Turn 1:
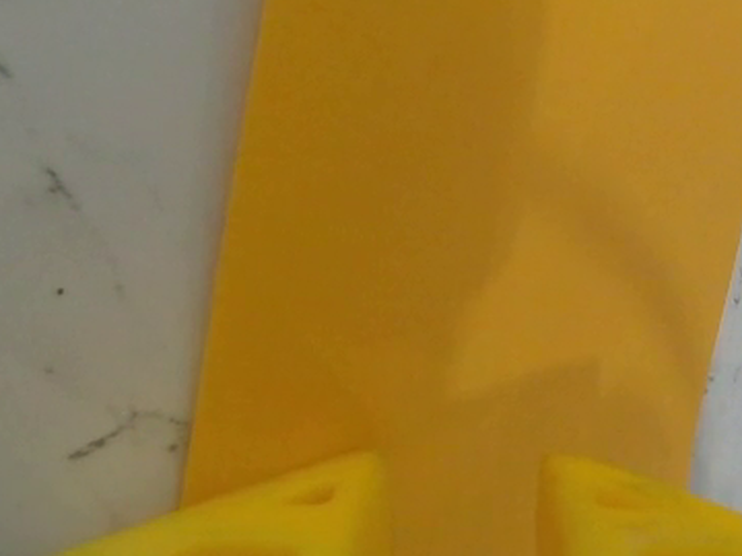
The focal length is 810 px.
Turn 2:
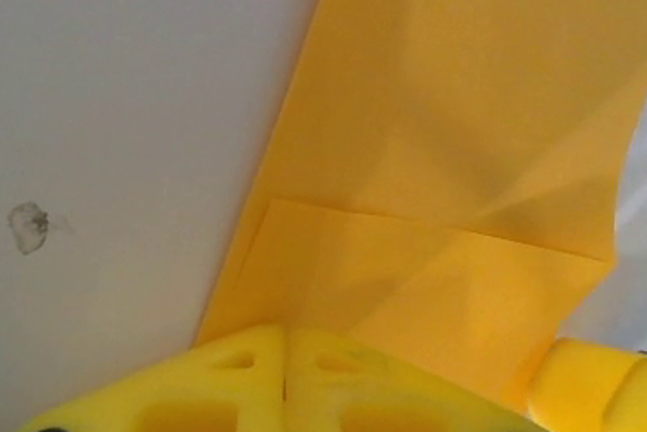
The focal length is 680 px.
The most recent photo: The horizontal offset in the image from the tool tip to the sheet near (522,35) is 3.7 cm right.
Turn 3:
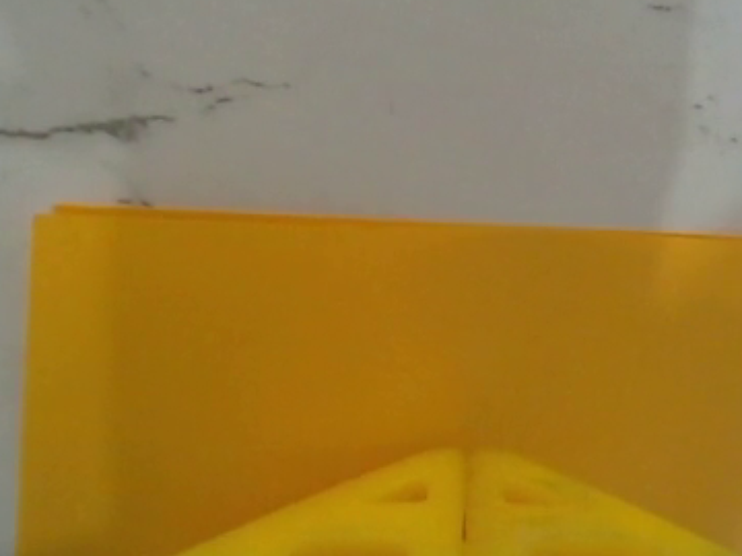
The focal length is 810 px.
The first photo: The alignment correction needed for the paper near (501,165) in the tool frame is 0.4 cm right and 3.4 cm up.
